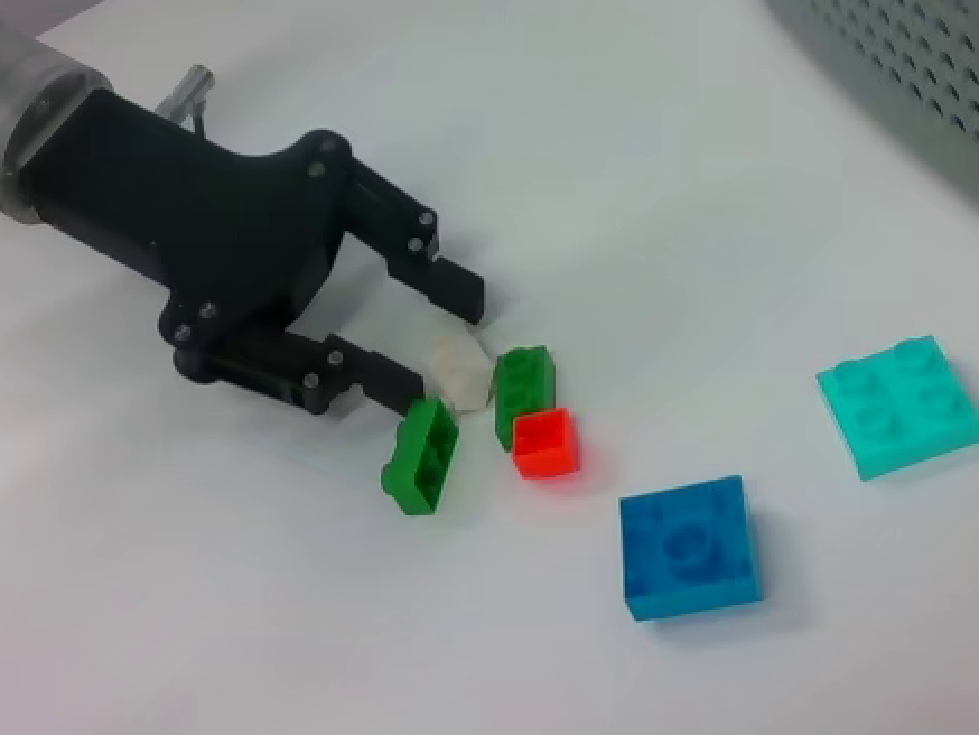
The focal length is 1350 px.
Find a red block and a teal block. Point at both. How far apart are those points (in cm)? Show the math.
Red block: pixel (545, 444), depth ≈ 37.8 cm
Teal block: pixel (903, 411), depth ≈ 34.4 cm
Difference across the image ≈ 9.0 cm
Depth difference = 37.8 - 34.4 = 3.4 cm
Total distance = √(difference across the image² + depth difference²) = √(9.0² + 3.4²) = 9.6 cm
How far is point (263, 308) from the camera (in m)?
0.397
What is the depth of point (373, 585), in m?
0.379
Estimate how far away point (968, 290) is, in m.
0.380
